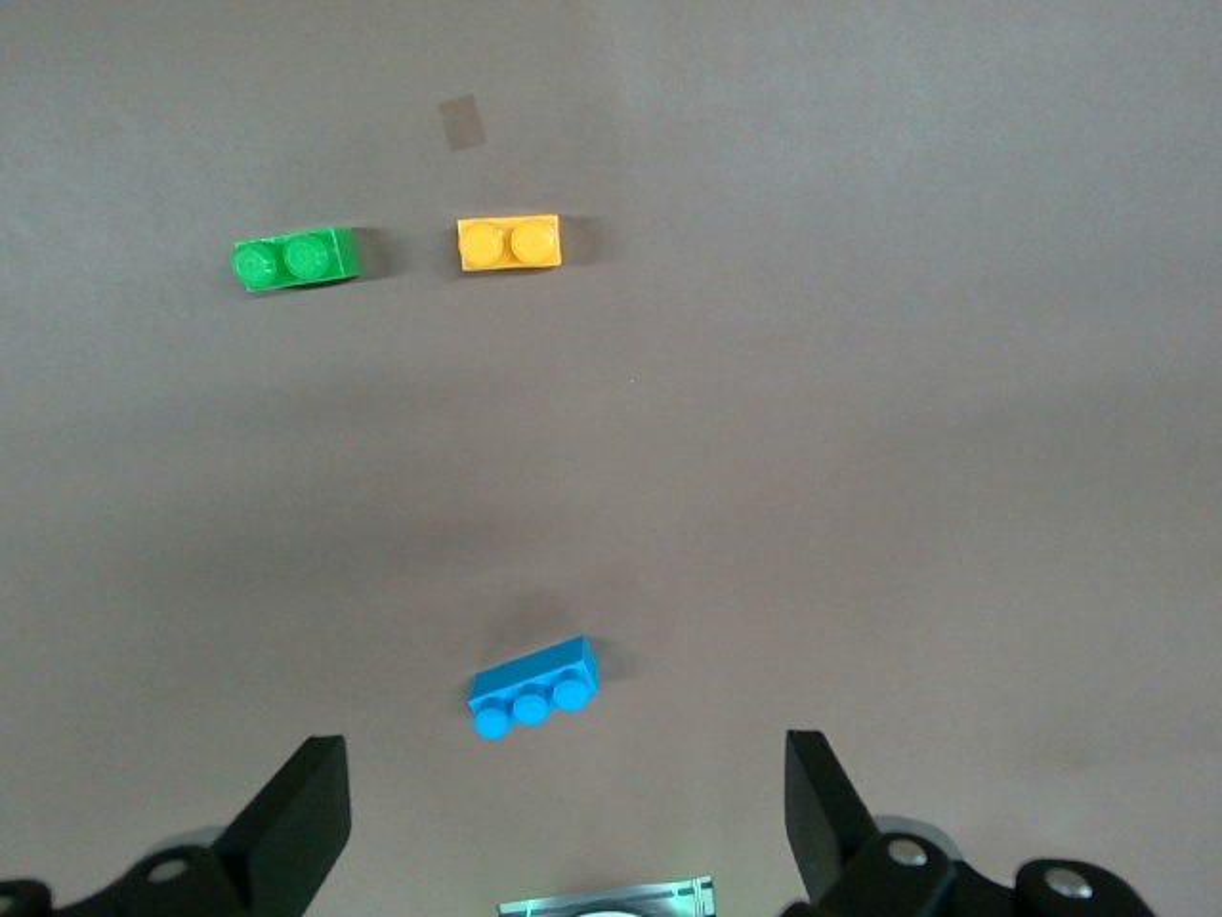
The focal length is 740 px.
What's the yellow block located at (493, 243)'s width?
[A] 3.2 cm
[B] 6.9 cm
A
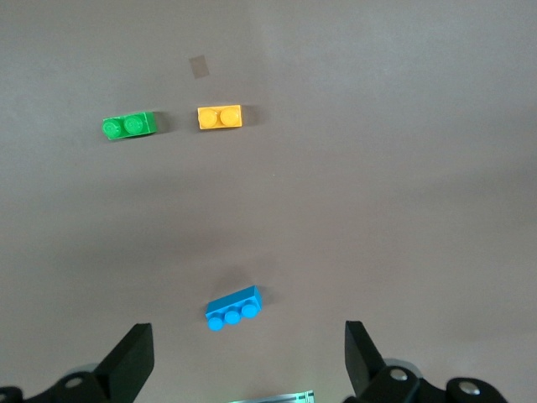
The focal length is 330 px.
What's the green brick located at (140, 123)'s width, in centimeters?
2.9 cm
